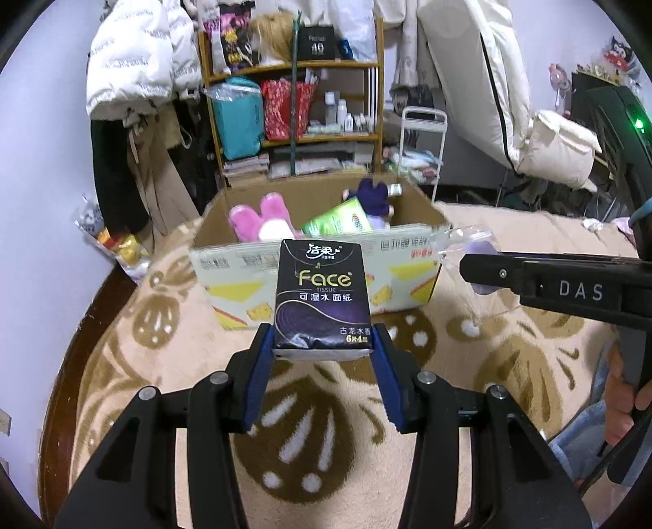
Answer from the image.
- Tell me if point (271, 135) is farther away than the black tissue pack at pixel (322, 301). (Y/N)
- Y
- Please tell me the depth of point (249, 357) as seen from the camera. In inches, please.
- That's 3.4 inches.
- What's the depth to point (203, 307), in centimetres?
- Somewhere near 30.0 centimetres.
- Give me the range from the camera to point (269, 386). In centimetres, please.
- That's 21.7 centimetres.
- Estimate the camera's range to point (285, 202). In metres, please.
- Close to 0.320 metres.
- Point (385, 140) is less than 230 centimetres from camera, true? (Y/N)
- Y
